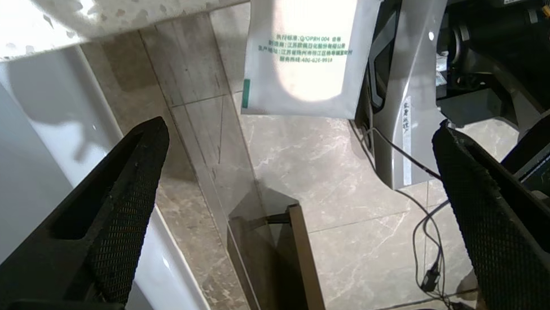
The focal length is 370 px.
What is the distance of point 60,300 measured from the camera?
0.201 feet

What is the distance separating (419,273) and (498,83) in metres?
0.896

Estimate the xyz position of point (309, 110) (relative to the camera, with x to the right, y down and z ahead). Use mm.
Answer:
(11, -14, 120)

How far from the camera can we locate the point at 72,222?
0.262 ft

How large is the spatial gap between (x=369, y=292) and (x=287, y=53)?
149.7 centimetres

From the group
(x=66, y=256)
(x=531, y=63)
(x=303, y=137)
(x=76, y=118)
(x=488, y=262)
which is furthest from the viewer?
(x=303, y=137)

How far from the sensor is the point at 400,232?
4.225 ft

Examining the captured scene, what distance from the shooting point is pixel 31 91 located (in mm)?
338

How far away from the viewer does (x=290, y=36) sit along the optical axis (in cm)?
10.6

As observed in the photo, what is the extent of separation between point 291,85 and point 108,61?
30.4cm

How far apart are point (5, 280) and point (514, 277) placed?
10.1 cm

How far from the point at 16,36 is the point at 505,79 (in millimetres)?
806

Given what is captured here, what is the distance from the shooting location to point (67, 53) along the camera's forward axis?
340mm

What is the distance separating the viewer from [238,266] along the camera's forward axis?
1.859 feet

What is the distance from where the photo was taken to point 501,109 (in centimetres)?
84.9

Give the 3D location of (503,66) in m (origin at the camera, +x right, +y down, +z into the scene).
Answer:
(0.438, -0.170, 0.709)

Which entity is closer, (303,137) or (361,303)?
(303,137)

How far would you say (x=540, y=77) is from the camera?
666 mm

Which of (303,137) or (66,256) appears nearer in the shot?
(66,256)

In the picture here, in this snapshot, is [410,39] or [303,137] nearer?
[410,39]

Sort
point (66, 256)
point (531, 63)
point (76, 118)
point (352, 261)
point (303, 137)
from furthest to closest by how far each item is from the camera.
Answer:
point (352, 261), point (303, 137), point (531, 63), point (76, 118), point (66, 256)

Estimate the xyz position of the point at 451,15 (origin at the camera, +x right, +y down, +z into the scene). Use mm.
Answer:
(343, -272, 719)

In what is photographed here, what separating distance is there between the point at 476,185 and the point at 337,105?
0.047m
